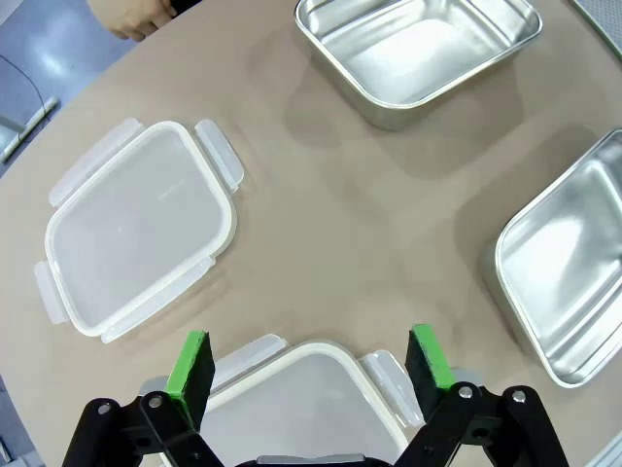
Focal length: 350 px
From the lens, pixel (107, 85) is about 29.6 cm away.
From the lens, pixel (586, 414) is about 21.2 cm away.
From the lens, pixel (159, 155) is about 27.2 cm away.
